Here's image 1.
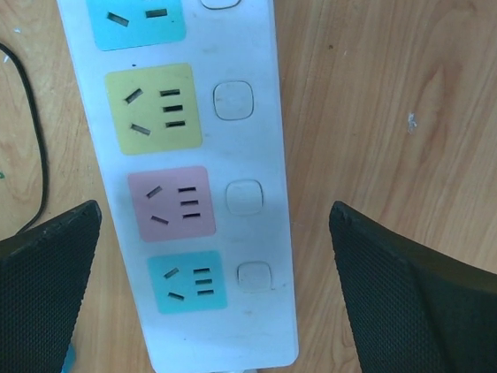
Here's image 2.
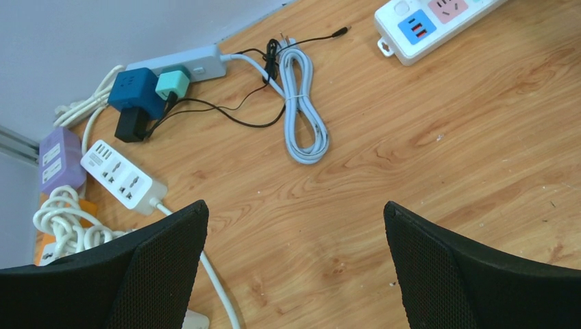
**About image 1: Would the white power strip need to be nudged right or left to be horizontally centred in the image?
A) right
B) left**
A

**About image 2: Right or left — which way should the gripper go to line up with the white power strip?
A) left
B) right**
B

